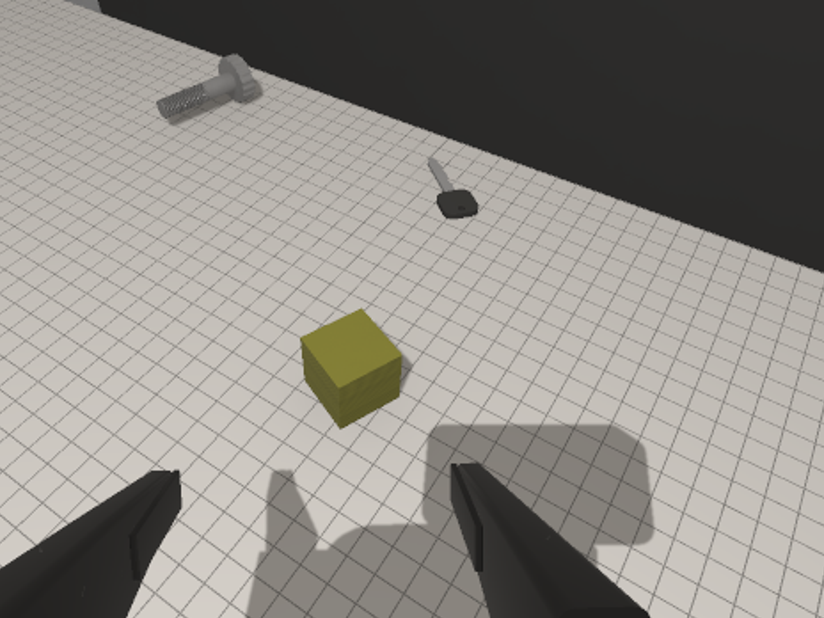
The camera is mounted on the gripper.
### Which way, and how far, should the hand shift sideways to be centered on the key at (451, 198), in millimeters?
64 millimeters to the right.

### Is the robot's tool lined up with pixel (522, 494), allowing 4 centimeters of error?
Nope.

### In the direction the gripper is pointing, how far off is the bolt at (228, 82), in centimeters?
Approximately 28.5 centimeters.

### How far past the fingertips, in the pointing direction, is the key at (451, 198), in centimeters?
Approximately 21.6 centimeters.

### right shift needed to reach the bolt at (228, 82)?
Nope.

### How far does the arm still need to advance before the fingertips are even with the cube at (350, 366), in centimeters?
Approximately 9.6 centimeters.

